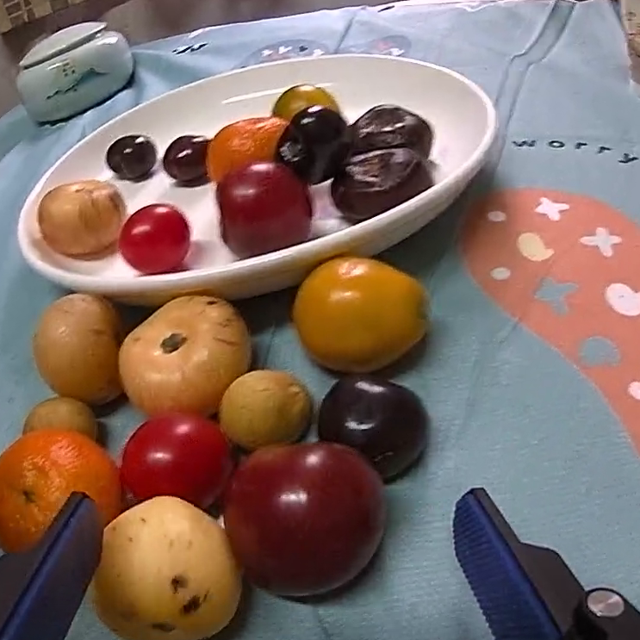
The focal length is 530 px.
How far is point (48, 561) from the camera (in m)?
0.086
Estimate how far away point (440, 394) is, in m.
0.164
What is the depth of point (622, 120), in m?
0.259
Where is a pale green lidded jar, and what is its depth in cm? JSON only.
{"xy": [73, 67], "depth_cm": 46.4}
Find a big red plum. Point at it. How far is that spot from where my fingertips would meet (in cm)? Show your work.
Where the fingertips would meet: pixel (288, 503), depth ≈ 12.9 cm
Big red plum: pixel (304, 519), depth ≈ 11.3 cm
Ahead = object depth - fingertip depth = 11.3 - 12.9 = -1.6 cm
Right of the fingertips ≈ 0.3 cm
Down from the fingertips ≈ -0.1 cm
Straight-line distance = √(ahead² + right² + down²) = √((-1.6)² + 0.3² + (-0.1)²) = 1.6 cm
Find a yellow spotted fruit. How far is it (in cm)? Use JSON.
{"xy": [166, 571], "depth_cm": 11.2}
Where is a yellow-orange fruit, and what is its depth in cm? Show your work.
Location: (360, 313)
Opposite edges: (291, 315), (428, 315)
Size in the image = 428 - 291 = 137 px
Physical size ≈ 4.3 cm
Depth = focal length × physical size / size in the image = 530 × 4.3 / 137 = 16.6 cm
